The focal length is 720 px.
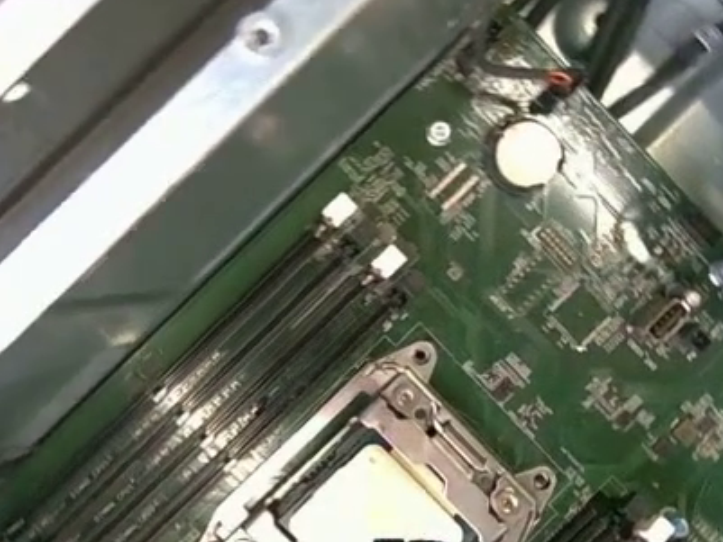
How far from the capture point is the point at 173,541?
0.739 feet

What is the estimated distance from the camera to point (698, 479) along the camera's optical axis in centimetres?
23.0

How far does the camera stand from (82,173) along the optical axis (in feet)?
0.246

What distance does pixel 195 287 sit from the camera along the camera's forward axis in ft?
0.732

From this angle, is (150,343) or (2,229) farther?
(150,343)

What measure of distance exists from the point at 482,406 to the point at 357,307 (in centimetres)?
5.1

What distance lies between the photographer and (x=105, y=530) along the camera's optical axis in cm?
22.3

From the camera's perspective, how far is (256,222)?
8.49 inches

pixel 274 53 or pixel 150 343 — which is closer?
pixel 274 53

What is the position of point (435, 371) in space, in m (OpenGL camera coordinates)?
(0.024, -0.032, -0.228)

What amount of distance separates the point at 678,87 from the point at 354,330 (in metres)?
0.140

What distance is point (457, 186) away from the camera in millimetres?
228

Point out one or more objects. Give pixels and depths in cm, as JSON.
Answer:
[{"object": "cpu", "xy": [368, 514], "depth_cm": 21.9}]

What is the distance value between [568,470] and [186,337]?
0.427 ft

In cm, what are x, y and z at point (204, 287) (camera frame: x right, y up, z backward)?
(-4.9, -0.5, -22.4)

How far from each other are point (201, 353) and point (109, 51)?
15.8cm

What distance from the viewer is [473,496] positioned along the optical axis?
8.70 inches
